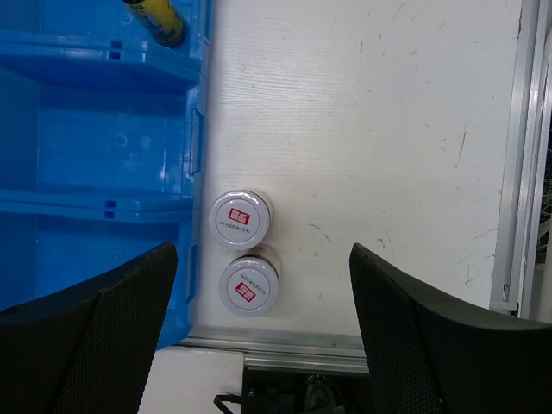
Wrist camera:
What left-right shift would put the TCP in line with the blue bin @ (x=102, y=103)?
left by 8.5 inches
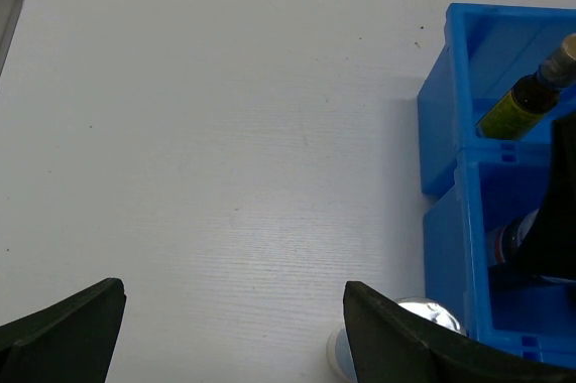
What left-right shift would put the TCP in line with the bottle @ (x=534, y=94)?
right by 9.5 inches
